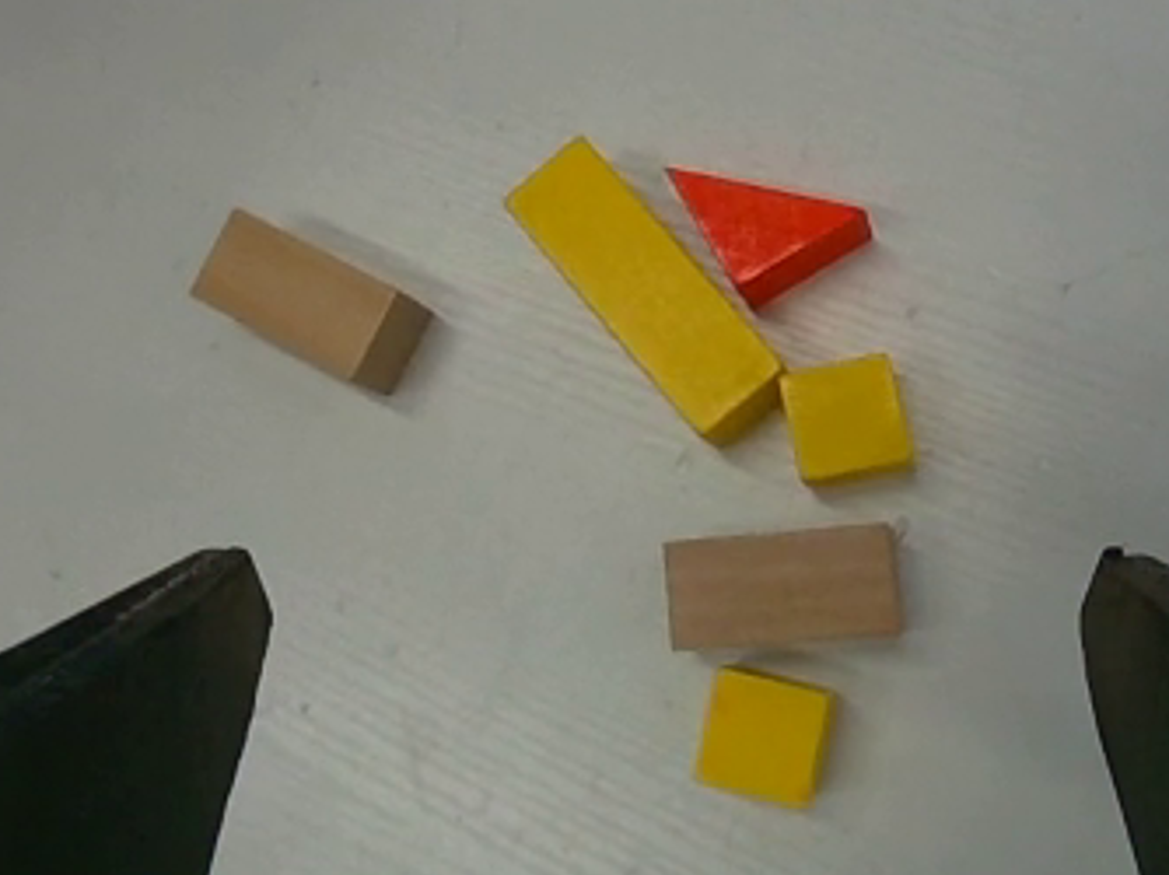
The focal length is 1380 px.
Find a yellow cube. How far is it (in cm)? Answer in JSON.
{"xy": [764, 736], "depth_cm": 29.3}
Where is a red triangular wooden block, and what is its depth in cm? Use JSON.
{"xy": [771, 239], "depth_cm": 30.9}
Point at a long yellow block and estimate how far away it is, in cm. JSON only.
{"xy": [624, 264], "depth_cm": 31.6}
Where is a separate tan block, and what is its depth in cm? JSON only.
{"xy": [313, 306], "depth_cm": 33.1}
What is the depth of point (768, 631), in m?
0.30
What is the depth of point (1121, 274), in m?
0.32
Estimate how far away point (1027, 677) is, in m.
0.31
